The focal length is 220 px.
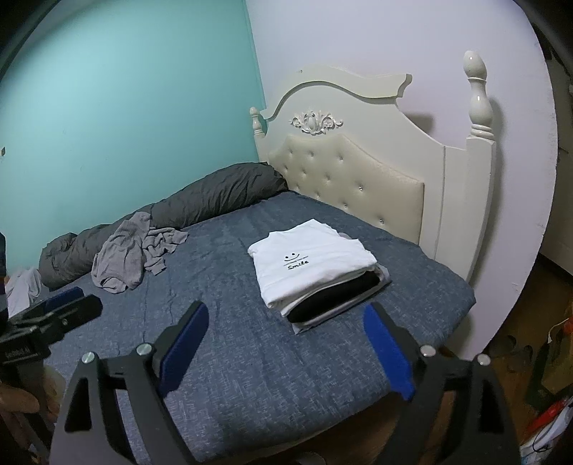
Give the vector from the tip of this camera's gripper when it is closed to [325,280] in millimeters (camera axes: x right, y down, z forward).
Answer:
(75, 35, 297)

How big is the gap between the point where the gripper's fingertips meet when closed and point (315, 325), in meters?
0.360

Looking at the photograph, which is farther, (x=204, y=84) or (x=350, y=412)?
(x=204, y=84)

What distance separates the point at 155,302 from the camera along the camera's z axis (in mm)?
645

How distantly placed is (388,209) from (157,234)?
1057 mm

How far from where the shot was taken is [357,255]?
45.7cm

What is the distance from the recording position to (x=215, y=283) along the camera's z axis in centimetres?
69.5

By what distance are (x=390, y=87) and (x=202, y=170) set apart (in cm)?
127.8

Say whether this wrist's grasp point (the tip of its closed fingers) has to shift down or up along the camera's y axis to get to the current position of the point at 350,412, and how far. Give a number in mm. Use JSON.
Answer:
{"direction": "down", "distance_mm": 257}

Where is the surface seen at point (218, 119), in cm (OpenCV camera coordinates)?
(-46.0, -85.3, 126.1)

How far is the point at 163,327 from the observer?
0.548 meters

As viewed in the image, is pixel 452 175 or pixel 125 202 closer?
pixel 452 175

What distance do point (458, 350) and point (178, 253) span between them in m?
1.240

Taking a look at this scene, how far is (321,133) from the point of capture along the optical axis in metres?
0.794

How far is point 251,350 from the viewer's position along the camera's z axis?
1.439 feet

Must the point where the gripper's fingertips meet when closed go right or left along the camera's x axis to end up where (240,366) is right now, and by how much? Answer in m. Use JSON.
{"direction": "left", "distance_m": 0.099}

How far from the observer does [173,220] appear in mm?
1065

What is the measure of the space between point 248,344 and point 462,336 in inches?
28.07

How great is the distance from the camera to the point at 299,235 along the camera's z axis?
0.623m

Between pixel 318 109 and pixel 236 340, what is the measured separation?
2.754 feet

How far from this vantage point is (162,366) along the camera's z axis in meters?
0.064

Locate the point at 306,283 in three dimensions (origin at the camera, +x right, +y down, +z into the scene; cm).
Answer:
(3.9, 7.6, 42.0)

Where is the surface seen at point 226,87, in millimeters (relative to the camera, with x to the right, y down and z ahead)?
(-415, -1077, 1173)

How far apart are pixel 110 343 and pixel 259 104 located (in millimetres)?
1612

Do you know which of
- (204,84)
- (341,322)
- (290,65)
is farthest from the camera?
(204,84)

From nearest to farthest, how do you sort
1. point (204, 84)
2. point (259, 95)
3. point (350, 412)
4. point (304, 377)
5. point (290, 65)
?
point (350, 412) → point (304, 377) → point (290, 65) → point (204, 84) → point (259, 95)
